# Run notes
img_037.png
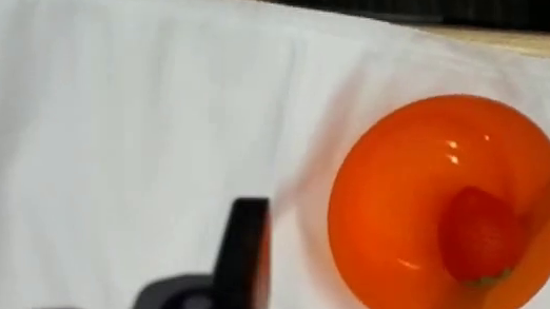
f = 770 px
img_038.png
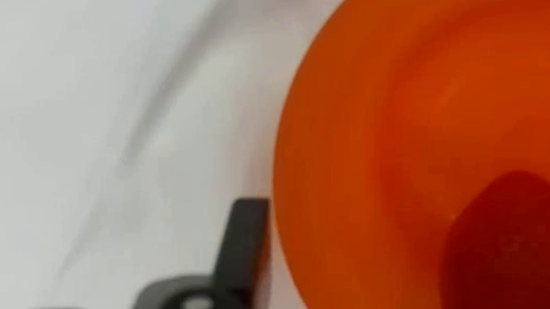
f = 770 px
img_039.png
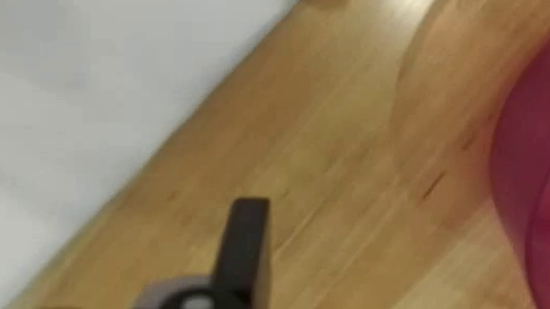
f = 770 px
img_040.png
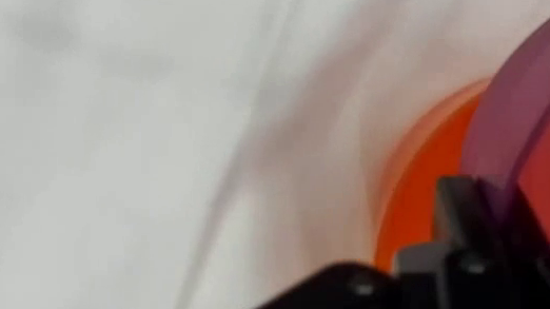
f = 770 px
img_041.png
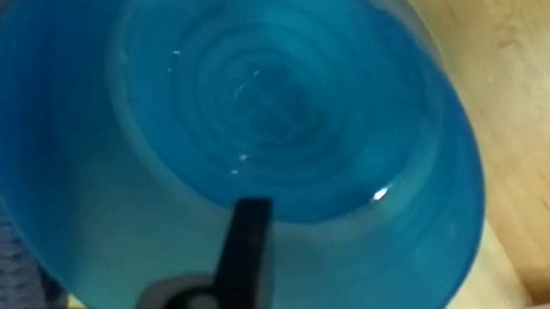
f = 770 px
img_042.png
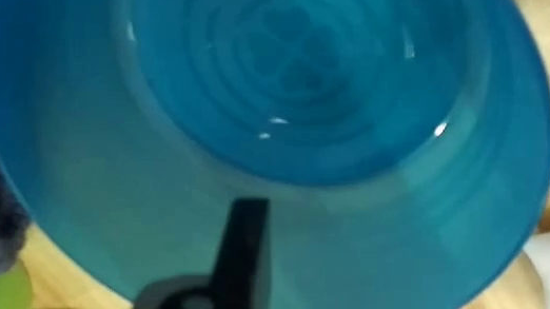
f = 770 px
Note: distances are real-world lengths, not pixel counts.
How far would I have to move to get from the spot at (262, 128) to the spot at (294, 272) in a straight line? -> 3.6 cm.
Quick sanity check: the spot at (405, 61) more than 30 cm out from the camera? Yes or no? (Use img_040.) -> No.
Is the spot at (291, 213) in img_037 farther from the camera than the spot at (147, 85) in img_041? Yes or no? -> Yes.
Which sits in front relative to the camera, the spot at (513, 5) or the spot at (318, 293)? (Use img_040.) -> The spot at (318, 293).
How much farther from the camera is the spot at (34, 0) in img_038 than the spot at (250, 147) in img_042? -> 4.2 cm.
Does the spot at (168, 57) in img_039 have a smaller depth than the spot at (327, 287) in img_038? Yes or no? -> No.
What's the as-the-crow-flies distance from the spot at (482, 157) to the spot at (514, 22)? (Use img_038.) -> 3.5 cm.
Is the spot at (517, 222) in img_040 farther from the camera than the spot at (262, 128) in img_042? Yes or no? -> No.
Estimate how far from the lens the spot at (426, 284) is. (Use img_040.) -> 12.7 cm.
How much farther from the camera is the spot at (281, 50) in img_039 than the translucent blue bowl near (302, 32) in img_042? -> 3.9 cm.
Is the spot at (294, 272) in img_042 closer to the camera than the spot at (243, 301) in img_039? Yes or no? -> No.
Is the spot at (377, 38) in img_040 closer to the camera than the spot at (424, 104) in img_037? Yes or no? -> Yes.
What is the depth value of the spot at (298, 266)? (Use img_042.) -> 18.2 cm.
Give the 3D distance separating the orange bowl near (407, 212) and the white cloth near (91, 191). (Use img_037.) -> 16.2 cm.
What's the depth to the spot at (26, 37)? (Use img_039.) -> 19.7 cm.
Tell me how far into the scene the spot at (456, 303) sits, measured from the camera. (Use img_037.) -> 38.5 cm.
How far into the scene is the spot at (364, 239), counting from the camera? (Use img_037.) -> 38.9 cm.
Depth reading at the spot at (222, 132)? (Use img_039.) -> 22.9 cm.
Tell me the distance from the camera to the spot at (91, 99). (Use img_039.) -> 20.8 cm.
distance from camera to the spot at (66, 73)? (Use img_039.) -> 20.4 cm.
